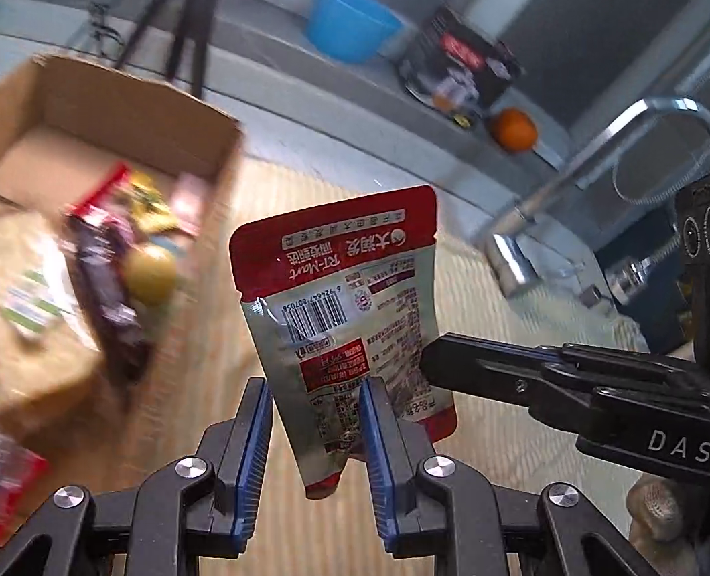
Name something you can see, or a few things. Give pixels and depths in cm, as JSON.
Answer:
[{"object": "open brown cardboard box", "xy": [124, 125], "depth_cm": 23.6}]

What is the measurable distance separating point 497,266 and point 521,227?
5.1 cm

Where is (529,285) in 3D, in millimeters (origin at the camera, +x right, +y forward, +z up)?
(189, 417, 2)

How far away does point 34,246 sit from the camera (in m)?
0.15

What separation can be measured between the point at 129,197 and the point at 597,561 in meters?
0.26

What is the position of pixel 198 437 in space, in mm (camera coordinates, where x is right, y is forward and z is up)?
(-81, 196, -80)

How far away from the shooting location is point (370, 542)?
0.22 meters

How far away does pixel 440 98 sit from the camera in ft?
1.53

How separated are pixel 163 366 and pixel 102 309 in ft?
0.15

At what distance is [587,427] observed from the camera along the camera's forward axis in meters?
0.10

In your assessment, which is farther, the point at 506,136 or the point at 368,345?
the point at 506,136

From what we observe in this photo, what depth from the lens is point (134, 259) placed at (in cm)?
17.0

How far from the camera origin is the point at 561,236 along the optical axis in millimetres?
662

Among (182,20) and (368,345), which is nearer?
(368,345)

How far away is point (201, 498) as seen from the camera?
0.07 meters

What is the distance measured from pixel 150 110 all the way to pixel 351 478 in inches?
10.67

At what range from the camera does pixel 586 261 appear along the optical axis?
676 millimetres

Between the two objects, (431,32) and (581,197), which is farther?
(581,197)
